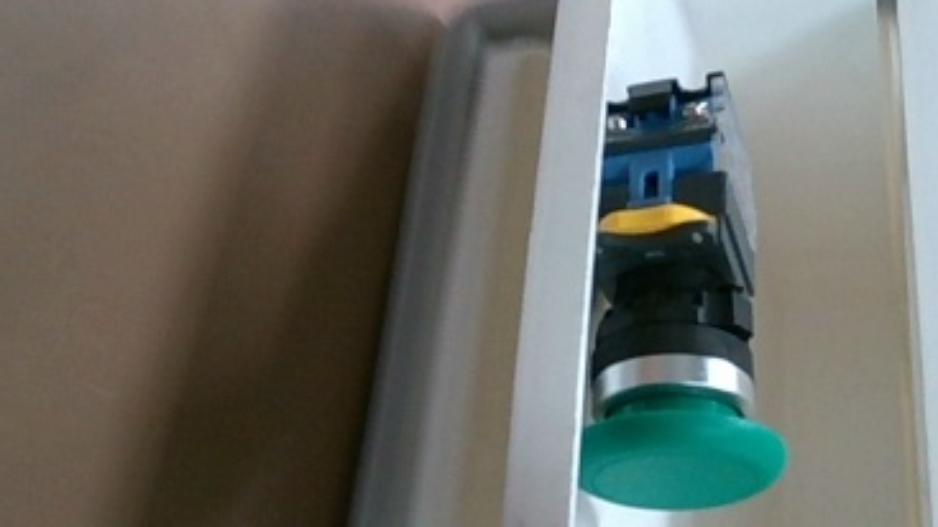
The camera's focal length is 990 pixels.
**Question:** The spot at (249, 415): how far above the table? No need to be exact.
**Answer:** Its height is 0 inches.

